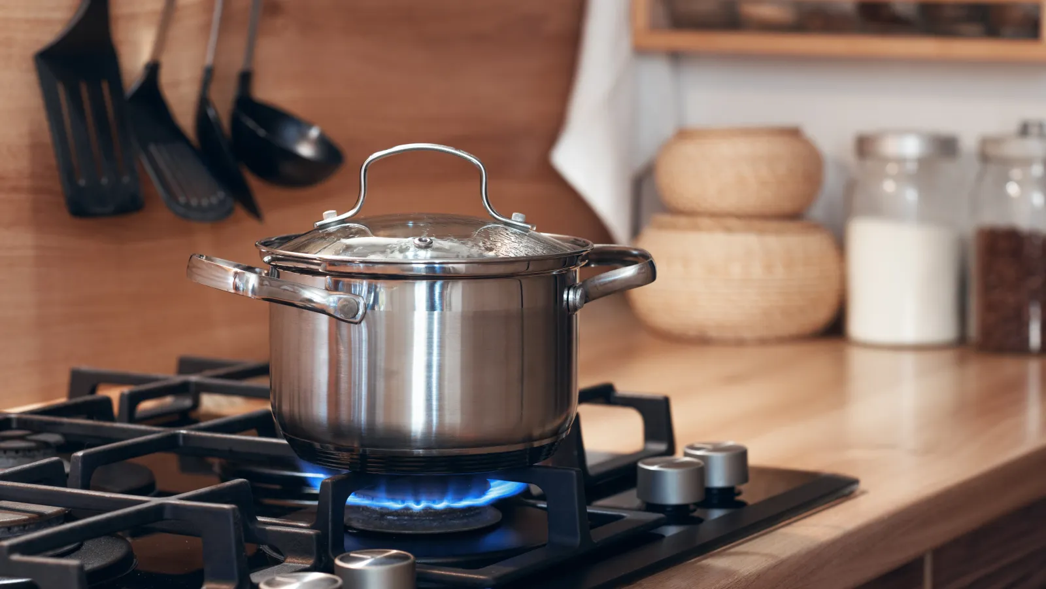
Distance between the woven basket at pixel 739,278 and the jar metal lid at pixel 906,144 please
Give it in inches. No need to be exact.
About 8 inches.

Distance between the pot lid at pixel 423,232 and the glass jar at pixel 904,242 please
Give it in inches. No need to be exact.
About 33 inches.

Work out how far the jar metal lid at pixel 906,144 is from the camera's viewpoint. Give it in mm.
About 1908 millimetres.

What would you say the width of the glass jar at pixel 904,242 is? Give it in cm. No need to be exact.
About 11 centimetres.

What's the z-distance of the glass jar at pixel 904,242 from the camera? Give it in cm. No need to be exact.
About 193 centimetres.

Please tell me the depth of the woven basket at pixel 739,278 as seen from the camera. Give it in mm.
About 1938 millimetres.

